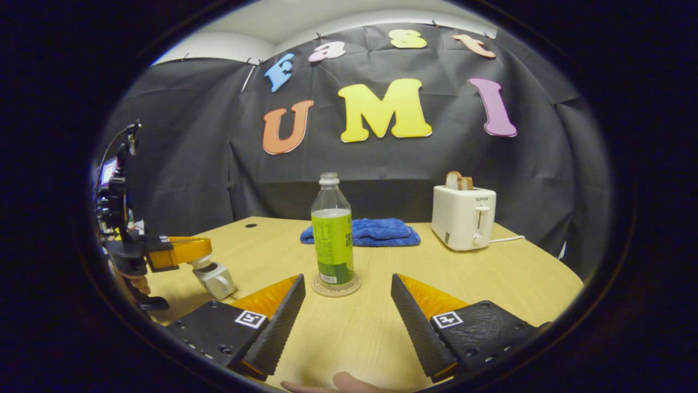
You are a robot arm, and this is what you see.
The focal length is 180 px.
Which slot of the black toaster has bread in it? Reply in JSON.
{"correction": "The toaster is white, not black.", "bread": "Bread is sticking out of the top of the white toaster."}
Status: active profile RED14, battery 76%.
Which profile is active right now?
Profile RED14.
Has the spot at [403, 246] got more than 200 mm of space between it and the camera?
Yes.
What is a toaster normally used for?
It is used to brown slices of bread with heat.
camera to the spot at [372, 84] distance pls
579 mm.
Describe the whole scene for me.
A light wooden table stands in front of a black cloth backdrop decorated with colorful letters. Several everyday items sit on the table, including a drink bottle, a blue cloth and a white toaster. Two black and orange gripper fingers reach in from the bottom, and another device is at the left.
